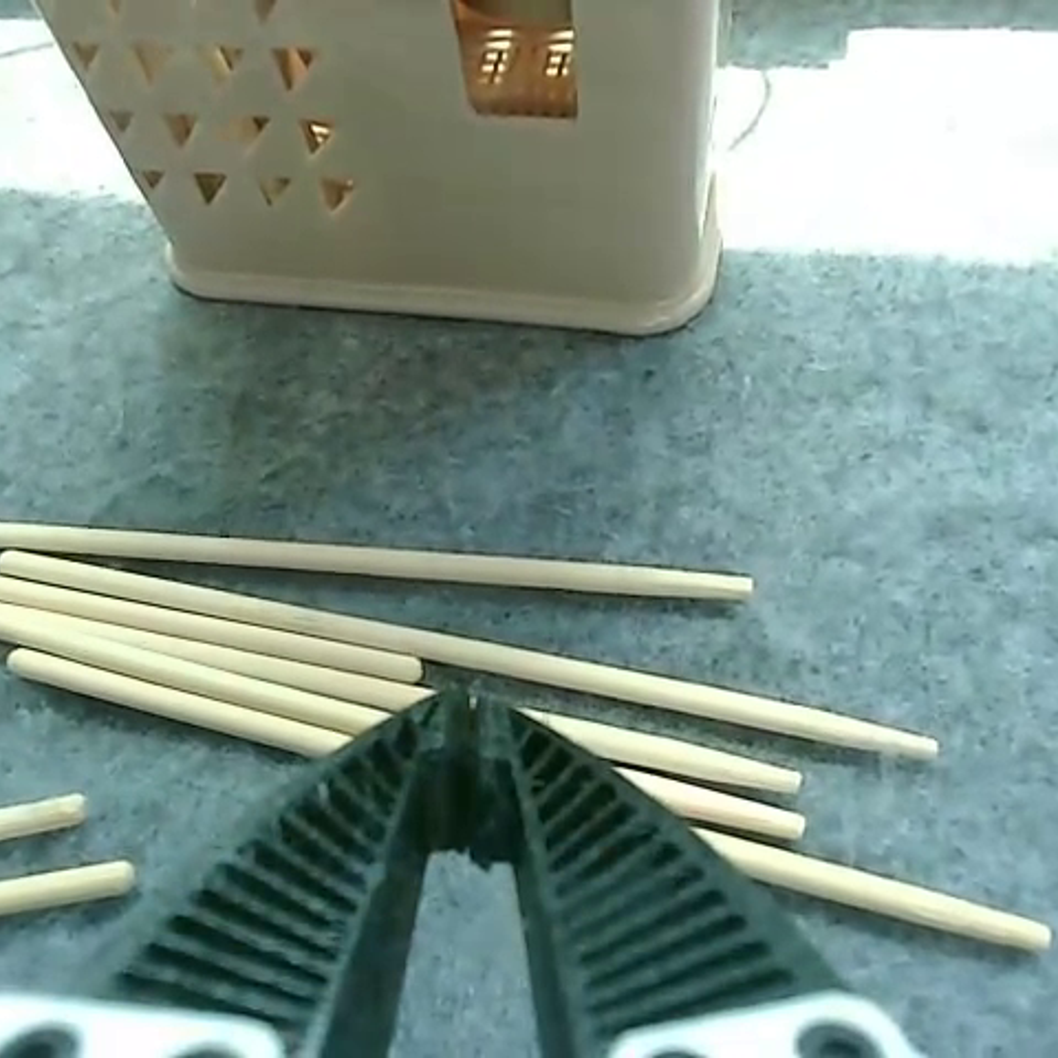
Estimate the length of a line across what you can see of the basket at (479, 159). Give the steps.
Real size ≈ 13.1 cm
Edge pixels: (128, 166), (710, 166)
Size in the image = 710 - 128 = 582 px
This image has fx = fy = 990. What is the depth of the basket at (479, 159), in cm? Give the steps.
Depth = focal length × real size / size in the image = 990 × 13.1 / 582 = 22.3 cm
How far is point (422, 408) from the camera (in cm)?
23.2
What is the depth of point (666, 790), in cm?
17.5
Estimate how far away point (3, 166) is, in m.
0.30
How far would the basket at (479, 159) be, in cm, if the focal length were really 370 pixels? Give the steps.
Depth = focal length × real size / size in the image = 370 × 13.1 / 582 = 8.3 cm
